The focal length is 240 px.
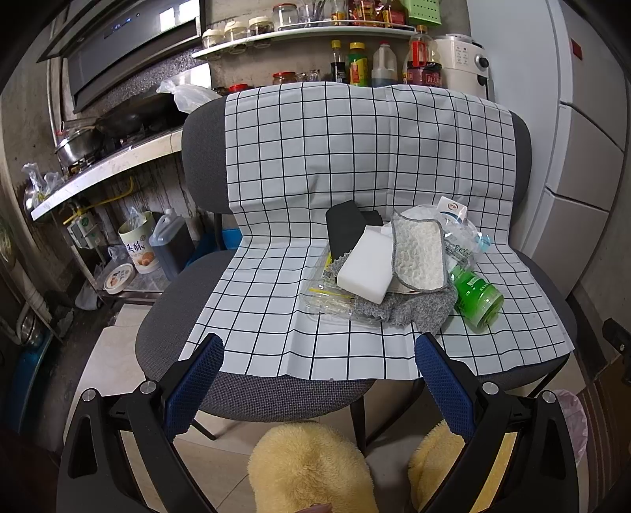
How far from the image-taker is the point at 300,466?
0.740 ft

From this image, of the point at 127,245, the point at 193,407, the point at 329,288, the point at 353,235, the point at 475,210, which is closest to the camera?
the point at 193,407

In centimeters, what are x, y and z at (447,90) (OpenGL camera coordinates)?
(29.4, 40.6, -38.5)

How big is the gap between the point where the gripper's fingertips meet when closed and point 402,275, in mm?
227

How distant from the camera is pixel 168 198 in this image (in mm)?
1054

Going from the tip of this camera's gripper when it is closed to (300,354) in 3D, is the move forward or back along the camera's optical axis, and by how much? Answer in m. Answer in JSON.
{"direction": "forward", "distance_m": 0.188}

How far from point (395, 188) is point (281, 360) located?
40.5 centimetres

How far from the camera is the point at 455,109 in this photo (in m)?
0.388

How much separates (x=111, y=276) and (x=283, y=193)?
1269 millimetres

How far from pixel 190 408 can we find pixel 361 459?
32.6 cm

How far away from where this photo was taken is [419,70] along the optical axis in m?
0.494

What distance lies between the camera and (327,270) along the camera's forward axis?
408mm

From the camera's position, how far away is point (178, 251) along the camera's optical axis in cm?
93.8

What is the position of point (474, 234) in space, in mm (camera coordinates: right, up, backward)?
(254, 55, -333)

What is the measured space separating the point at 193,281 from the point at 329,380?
0.346 metres

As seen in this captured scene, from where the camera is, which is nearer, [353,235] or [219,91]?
[353,235]

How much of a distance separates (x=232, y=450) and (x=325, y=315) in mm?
632

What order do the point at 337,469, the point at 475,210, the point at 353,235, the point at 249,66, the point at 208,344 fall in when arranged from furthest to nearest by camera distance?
1. the point at 249,66
2. the point at 475,210
3. the point at 353,235
4. the point at 337,469
5. the point at 208,344

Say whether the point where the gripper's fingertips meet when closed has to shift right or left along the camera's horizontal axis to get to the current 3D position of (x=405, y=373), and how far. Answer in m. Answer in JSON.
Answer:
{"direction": "right", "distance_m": 0.111}

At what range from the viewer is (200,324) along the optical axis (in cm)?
37.0

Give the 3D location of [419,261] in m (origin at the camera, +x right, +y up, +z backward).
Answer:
(0.157, 0.012, -0.352)

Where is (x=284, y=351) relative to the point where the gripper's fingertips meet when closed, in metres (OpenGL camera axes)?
(-0.047, -0.080, -0.192)

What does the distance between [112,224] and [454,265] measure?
5.562 ft

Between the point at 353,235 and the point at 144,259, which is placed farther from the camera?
the point at 144,259

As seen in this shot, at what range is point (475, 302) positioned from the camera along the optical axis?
11.95 inches

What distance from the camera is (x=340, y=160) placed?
440 millimetres

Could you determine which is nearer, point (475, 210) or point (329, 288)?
point (329, 288)
